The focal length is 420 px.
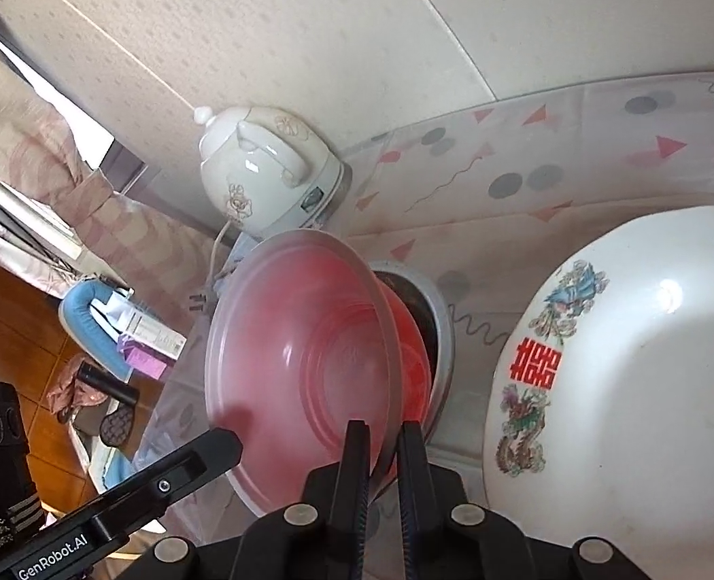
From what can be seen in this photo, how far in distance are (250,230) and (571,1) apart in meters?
0.43

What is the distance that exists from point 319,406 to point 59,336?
10.468ft

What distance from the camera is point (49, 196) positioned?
55.1 cm

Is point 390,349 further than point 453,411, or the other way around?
point 453,411

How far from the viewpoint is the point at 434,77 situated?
16.49 inches

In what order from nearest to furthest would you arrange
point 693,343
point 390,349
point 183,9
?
point 390,349 → point 693,343 → point 183,9

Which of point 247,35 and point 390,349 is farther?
point 247,35

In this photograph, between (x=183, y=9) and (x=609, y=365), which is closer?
(x=609, y=365)

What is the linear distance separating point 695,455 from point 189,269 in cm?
73.8

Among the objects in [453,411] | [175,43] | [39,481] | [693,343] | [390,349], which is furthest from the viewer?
[39,481]

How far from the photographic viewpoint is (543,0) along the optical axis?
0.951ft

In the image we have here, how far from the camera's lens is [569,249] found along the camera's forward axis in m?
0.25

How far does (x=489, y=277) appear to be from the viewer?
11.07 inches

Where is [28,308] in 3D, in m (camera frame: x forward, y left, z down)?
(2.343, 2.382, 0.077)

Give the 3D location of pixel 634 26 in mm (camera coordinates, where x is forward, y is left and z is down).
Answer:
(265, -247, -252)

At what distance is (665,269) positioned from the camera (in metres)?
0.16

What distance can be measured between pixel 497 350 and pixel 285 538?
0.20 meters

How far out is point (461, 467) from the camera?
216 mm

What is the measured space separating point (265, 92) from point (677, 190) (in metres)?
0.49

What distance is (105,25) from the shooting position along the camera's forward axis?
450mm

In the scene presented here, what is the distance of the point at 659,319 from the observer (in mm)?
162

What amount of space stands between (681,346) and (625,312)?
0.03m

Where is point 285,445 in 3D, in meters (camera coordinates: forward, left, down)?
(0.181, 0.033, 0.070)
